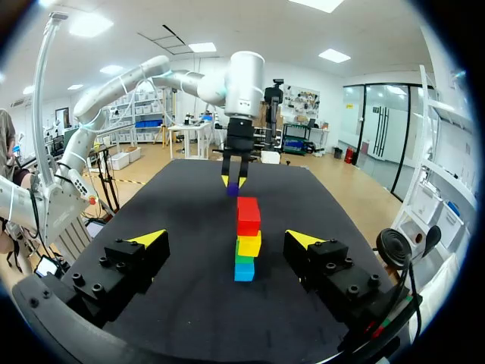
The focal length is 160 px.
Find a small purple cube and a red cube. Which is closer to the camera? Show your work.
Small purple cube: at (233, 189), depth ≈ 46.3 cm
Red cube: at (248, 208), depth ≈ 23.2 cm
Comparison: 23.2 < 46.3
Closer to the camera: red cube
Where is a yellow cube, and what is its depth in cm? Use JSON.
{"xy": [250, 244], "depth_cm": 20.8}
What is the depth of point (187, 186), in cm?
52.3
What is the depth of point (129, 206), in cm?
38.8
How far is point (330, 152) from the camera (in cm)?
446.2
